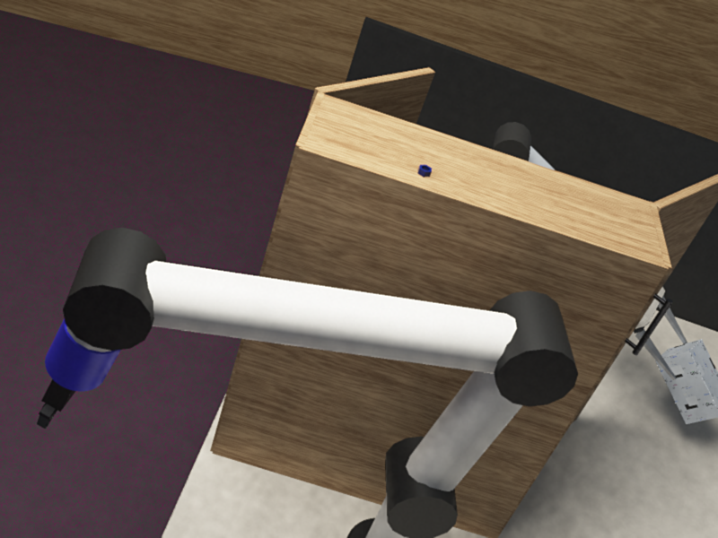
(1) What's the camera depth reading for the box at x=692, y=381 (m)?
Solution: Approx. 1.71 m.
(2) Find the distance between the box at x=692, y=381 and the point at x=512, y=150. Answer in m.
Solution: Approx. 0.59 m.
(3) Depth-wise, which is further back, the point at x=512, y=150 or the point at x=698, y=191?
Solution: The point at x=512, y=150.
(4) I want to know how far the point at x=499, y=175 is from the camera. Answer in m.
Solution: Approx. 1.17 m.
(5) I'd like the distance from the camera to the point at x=350, y=482. Answer in m.
Solution: Approx. 1.43 m.
(6) Which is farther away in this picture, the point at x=337, y=382 or the point at x=525, y=247?
Solution: The point at x=337, y=382.
(7) Camera distance of the point at x=549, y=536 (m)?
Solution: Approx. 1.50 m.
(8) Report the point-to-point distance between the point at x=549, y=536 and the point at x=698, y=191. Answer in m.
Solution: Approx. 0.62 m.
